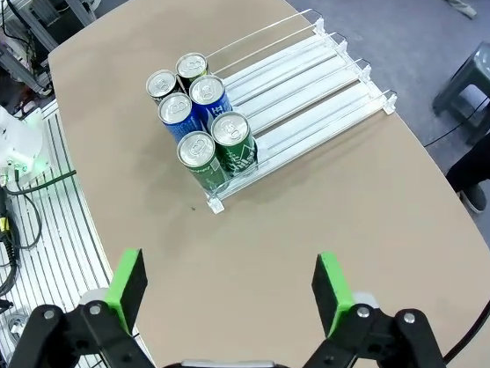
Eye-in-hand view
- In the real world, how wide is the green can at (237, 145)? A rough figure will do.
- 2 inches
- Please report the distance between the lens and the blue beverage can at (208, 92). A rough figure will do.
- 18 inches
